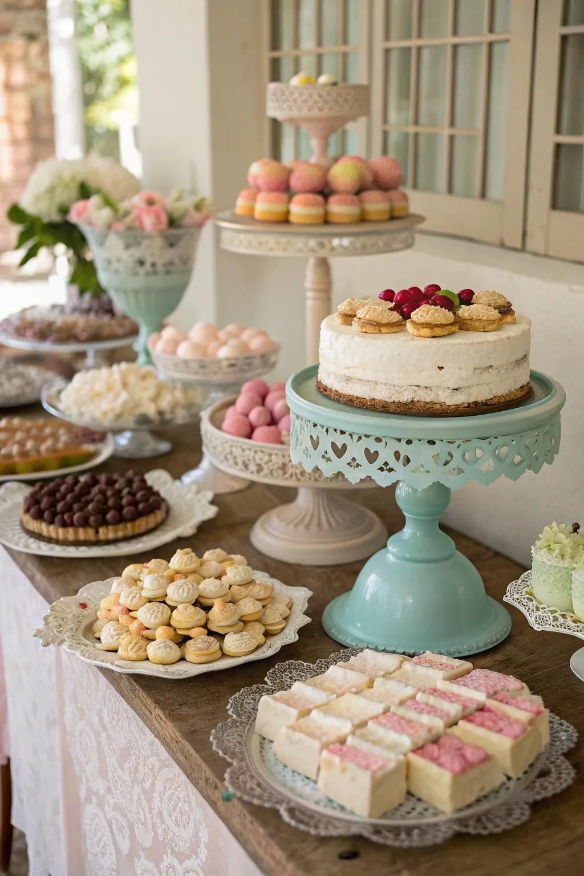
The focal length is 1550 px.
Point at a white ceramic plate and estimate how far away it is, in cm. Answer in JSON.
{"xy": [84, 613], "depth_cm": 181.4}
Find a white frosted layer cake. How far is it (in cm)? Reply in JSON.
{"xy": [424, 368], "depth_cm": 162.4}
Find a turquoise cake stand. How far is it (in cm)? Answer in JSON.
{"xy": [425, 478], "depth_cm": 162.6}
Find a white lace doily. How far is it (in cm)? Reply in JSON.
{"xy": [400, 819], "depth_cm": 146.3}
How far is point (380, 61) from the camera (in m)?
2.456
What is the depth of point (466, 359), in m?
1.624
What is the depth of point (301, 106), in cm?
202.9
